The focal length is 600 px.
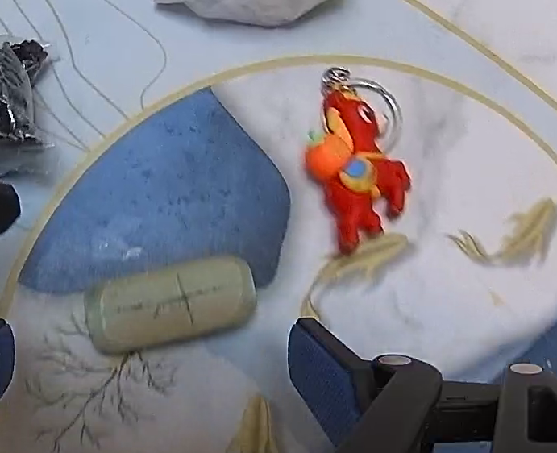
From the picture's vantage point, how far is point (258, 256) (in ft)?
0.643

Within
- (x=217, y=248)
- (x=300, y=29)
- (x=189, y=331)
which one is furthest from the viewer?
(x=300, y=29)

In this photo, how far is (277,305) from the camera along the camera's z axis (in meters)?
0.194

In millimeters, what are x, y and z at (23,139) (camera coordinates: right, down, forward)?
(-80, -28, 178)

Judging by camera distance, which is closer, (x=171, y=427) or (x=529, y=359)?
(x=171, y=427)

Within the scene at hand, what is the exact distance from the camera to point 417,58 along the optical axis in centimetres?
22.4

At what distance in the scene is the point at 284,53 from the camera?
214mm

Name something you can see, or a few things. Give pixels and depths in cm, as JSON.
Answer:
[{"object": "pale green oblong bar", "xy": [171, 306], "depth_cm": 17.1}]

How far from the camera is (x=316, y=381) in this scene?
12.1 centimetres

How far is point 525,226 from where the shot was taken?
216mm

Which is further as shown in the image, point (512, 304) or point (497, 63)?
point (497, 63)

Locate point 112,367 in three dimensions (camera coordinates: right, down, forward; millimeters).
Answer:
(-51, 45, 180)

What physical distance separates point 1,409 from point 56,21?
14.0 centimetres

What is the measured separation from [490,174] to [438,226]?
1.24 inches

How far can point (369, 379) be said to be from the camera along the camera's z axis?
102mm

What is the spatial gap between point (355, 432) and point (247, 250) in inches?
4.78

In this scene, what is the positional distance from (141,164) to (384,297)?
93 millimetres

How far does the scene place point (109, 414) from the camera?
177 millimetres
